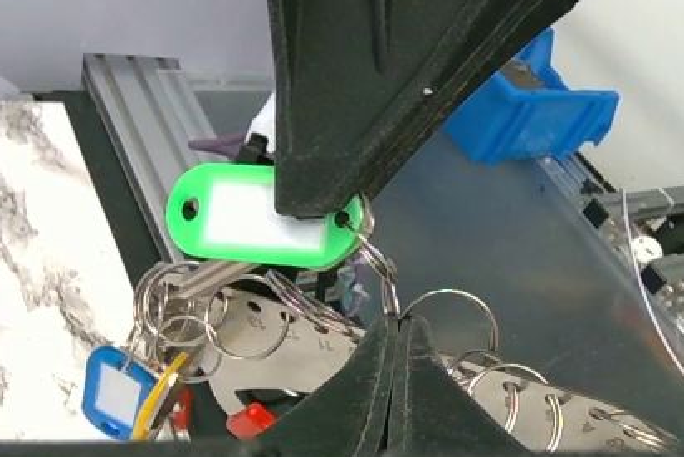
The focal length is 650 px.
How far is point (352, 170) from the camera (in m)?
0.13
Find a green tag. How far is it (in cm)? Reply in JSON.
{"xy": [223, 218], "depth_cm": 14.7}
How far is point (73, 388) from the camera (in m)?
0.41
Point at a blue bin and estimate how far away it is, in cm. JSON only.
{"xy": [508, 122], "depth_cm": 75.7}
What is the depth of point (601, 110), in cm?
85.7
